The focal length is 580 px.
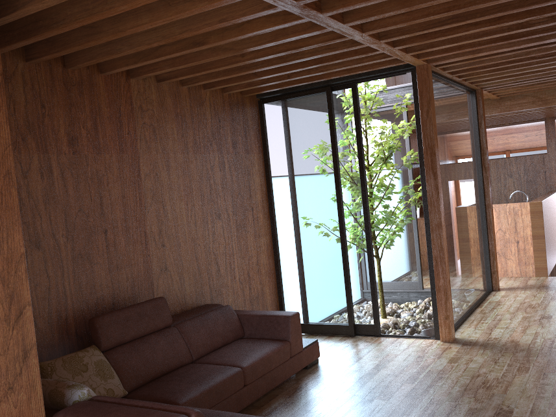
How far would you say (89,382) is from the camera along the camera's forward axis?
313 cm

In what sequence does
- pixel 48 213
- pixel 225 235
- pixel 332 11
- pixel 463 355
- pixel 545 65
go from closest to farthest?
pixel 332 11
pixel 48 213
pixel 463 355
pixel 225 235
pixel 545 65

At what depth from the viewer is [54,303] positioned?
11.2 feet

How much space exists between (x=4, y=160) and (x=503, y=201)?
28.7 ft

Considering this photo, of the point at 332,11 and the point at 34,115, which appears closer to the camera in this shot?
the point at 332,11

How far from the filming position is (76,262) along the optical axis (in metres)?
3.58

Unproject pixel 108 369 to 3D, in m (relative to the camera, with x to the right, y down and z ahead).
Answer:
(-0.97, 0.92, 3.29)

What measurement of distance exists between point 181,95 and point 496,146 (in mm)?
6720

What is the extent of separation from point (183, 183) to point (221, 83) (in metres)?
0.90

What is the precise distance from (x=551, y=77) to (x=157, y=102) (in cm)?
424

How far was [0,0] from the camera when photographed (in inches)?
102

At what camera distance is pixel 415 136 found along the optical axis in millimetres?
9745

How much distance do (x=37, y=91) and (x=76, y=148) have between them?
16.3 inches

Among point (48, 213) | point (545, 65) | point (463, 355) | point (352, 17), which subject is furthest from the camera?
point (545, 65)

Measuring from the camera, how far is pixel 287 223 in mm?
5489

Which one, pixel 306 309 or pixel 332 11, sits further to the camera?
pixel 306 309

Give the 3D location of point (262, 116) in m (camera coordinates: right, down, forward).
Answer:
(-0.15, -0.88, 5.52)

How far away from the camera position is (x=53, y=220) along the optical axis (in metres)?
3.46

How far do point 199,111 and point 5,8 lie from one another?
2251 millimetres

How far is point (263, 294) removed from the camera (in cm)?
537

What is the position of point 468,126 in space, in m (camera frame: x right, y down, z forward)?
(2.03, -0.87, 6.14)

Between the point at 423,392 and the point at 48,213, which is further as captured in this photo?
the point at 423,392

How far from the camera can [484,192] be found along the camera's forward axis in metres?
6.50
